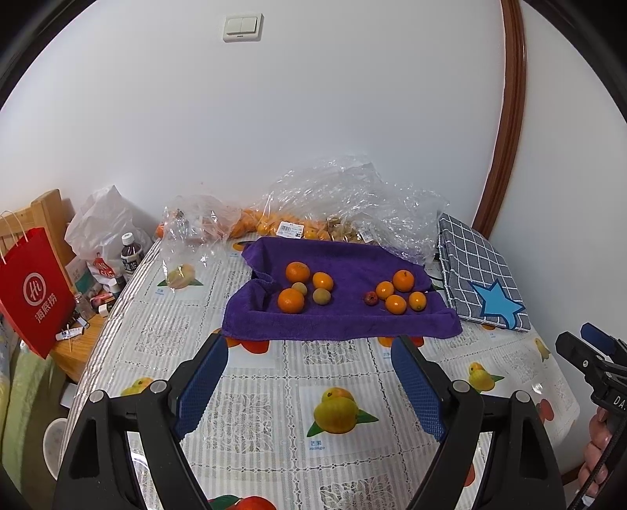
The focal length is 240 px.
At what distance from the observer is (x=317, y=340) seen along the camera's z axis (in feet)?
1.111

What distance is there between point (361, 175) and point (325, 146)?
4.47 inches

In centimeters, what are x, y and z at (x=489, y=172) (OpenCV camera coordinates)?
(60.2, -33.4, 59.0)

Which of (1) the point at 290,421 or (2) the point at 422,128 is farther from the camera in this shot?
(2) the point at 422,128

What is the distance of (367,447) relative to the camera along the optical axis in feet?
0.703

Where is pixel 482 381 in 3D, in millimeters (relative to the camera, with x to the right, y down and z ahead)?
(278, 174, 284)

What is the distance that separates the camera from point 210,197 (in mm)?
466

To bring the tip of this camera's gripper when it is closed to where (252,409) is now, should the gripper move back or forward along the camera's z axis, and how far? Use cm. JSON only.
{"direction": "forward", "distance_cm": 11.1}

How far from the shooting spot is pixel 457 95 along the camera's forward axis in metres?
0.448

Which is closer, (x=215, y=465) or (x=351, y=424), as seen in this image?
(x=215, y=465)

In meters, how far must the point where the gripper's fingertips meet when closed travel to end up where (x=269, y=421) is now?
0.173

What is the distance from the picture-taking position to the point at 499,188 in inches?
22.59

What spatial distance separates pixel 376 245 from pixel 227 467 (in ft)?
1.587

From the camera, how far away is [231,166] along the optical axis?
1.789ft

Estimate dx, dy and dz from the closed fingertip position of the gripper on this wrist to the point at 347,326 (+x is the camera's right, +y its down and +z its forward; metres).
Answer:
(0.053, 0.041, 0.201)

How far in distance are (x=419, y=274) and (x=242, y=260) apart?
0.357m

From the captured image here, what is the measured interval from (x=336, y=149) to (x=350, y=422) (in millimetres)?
574

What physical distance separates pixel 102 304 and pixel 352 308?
66.6cm

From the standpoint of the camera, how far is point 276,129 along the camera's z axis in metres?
0.505

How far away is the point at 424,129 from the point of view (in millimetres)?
520

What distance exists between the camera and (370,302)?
393mm

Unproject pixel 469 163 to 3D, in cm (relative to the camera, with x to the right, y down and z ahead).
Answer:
(50.1, -34.1, 57.6)

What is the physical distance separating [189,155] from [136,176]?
183mm

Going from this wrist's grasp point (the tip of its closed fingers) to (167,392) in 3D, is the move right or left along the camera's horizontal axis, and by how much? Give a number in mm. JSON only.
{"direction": "left", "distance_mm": 50}

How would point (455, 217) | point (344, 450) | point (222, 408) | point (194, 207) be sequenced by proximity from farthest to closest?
point (455, 217) > point (194, 207) > point (222, 408) > point (344, 450)

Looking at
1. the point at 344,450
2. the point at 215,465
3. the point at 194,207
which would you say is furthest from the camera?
the point at 194,207
